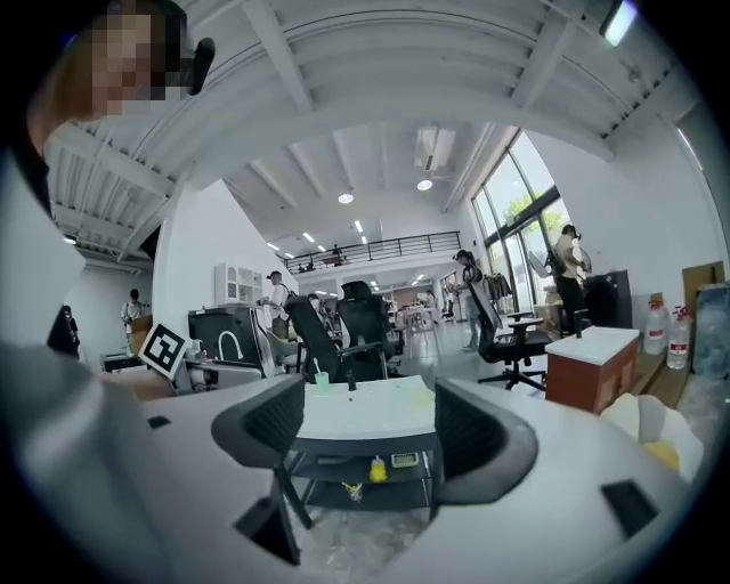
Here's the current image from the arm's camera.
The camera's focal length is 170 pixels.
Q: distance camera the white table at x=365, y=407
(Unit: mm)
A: 619 mm.
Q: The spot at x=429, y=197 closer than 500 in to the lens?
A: Yes.
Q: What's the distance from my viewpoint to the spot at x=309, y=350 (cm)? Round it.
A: 117 cm.
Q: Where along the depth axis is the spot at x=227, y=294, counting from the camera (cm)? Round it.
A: 233 cm.
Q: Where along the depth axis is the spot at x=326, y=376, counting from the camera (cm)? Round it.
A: 81 cm.
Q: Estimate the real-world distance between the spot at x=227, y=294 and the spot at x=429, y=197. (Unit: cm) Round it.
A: 780 cm.
